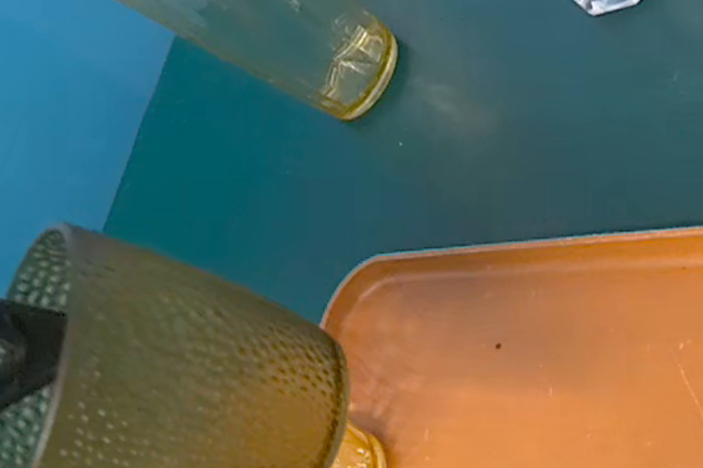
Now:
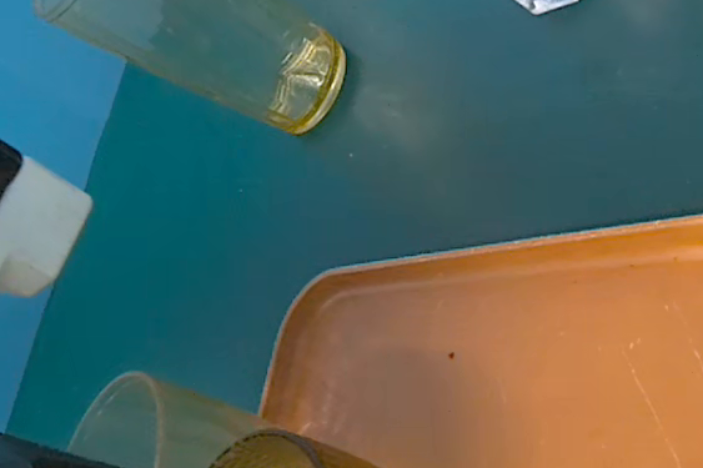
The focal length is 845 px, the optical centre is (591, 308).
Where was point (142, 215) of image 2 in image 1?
[188, 191]
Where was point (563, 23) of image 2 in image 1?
[621, 25]
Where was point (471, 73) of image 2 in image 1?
[525, 69]
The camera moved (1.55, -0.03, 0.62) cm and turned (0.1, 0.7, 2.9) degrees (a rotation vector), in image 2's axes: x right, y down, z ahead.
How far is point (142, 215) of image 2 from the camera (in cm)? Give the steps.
Same point in image 1: (188, 191)
Lens distortion: small, but non-square pixels can throw off triangulation
Estimated depth ≈ 61.5 cm
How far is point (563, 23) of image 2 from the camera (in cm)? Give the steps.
Same point in image 1: (621, 25)
Lens distortion: small, but non-square pixels can throw off triangulation
Estimated depth ≈ 39.5 cm
